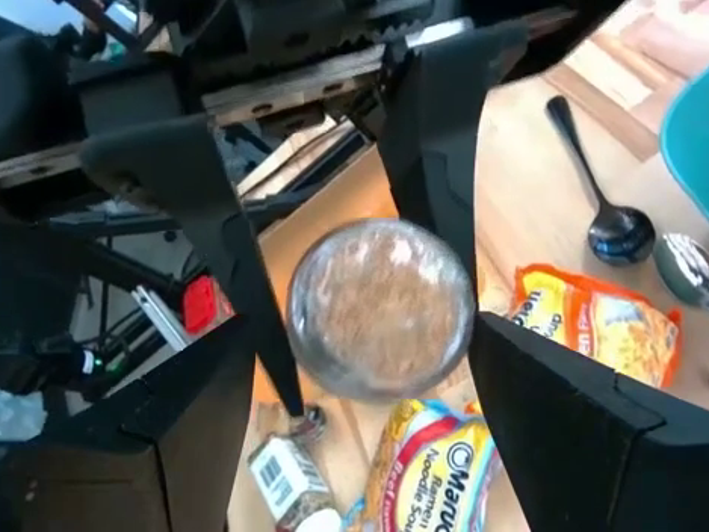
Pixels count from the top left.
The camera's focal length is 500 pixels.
**Hey, if someone wanted to slide the orange snack packet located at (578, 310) so it lines up with the gripper, would they push it right or left in the photo?**
Left

**Is 12 centimetres forward too short, in the sense that the gripper's fingertips would stop short of the orange snack packet?**
Yes

**in this photo, which way does the orange snack packet have to slide to end up at the small jar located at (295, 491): right or left?**
Left

**Which vertical direction in the image takes the gripper away from the small jar, down or up?**
Up

